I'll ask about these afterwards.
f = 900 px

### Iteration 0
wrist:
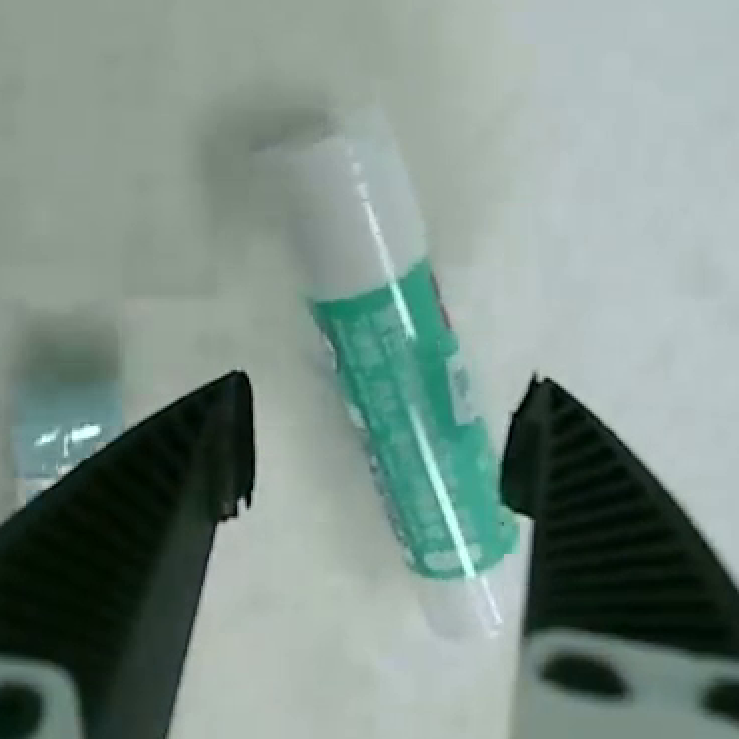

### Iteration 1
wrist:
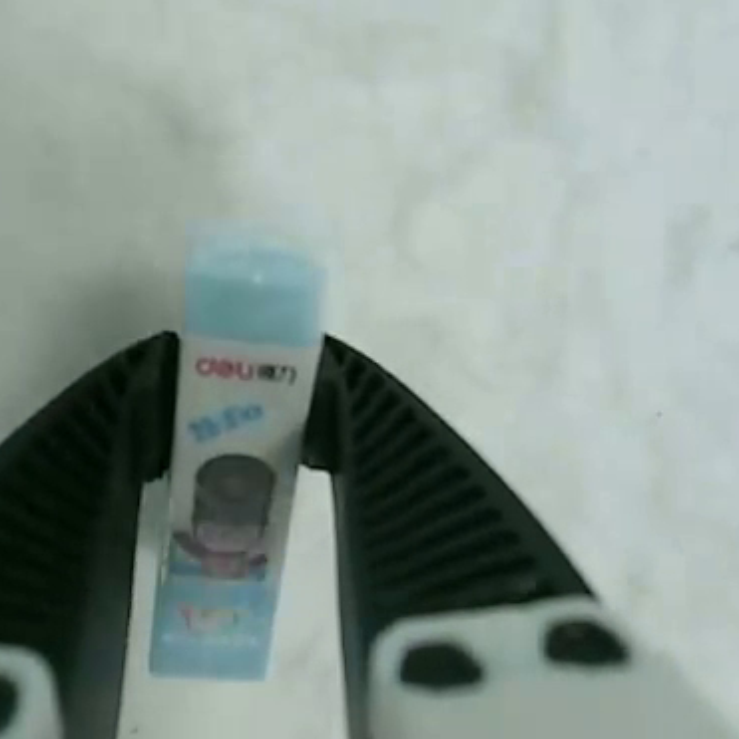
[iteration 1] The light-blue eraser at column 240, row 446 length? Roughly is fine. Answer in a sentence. My estimate is 64 mm.
